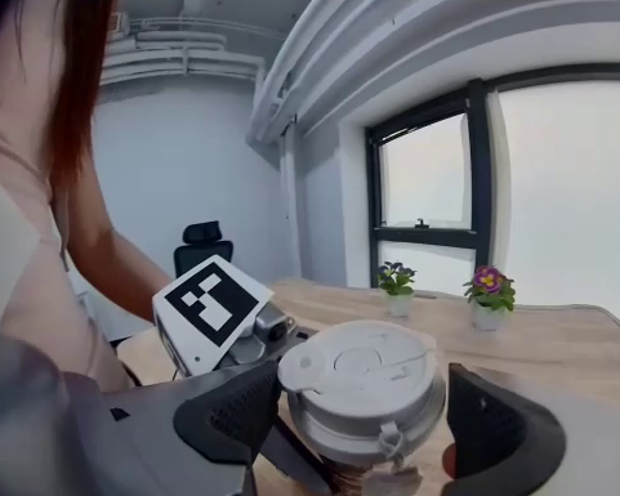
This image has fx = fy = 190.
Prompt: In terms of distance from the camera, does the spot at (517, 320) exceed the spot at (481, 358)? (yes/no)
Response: yes

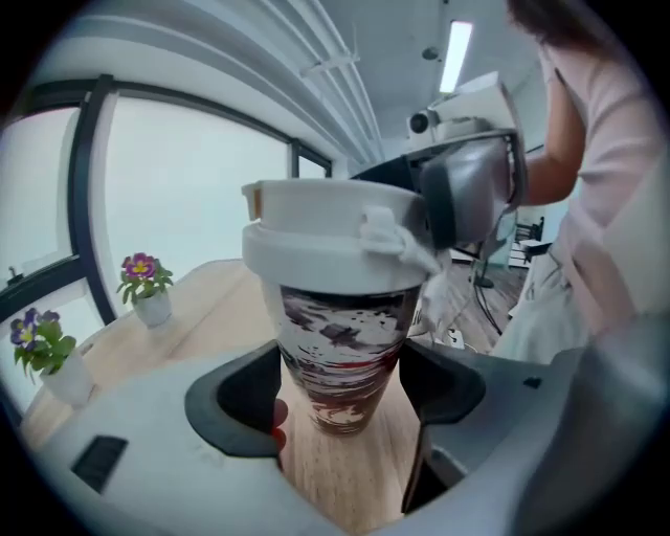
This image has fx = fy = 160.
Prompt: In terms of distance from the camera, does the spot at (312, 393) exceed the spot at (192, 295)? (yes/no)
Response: no

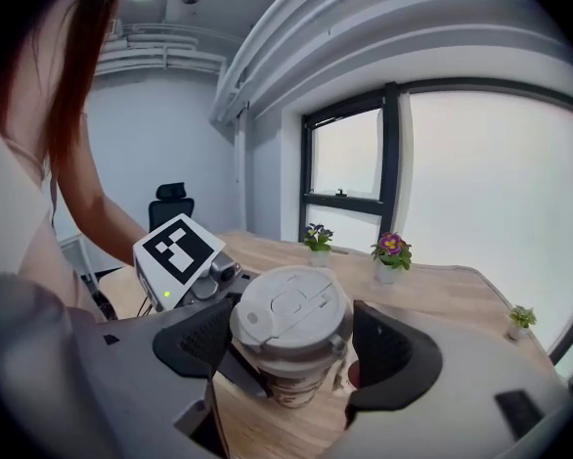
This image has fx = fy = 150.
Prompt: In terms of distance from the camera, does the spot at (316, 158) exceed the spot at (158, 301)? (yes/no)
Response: yes

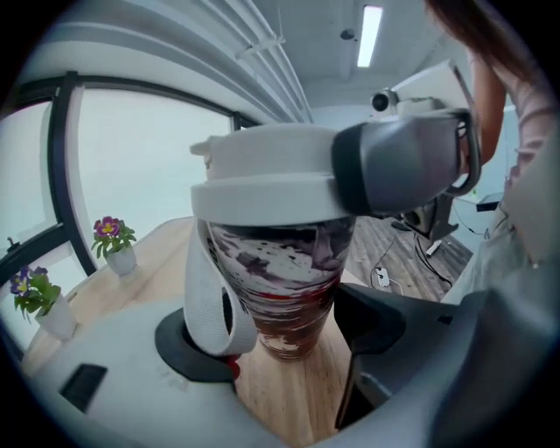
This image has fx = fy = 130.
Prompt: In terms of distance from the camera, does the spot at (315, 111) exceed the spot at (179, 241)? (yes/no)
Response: yes

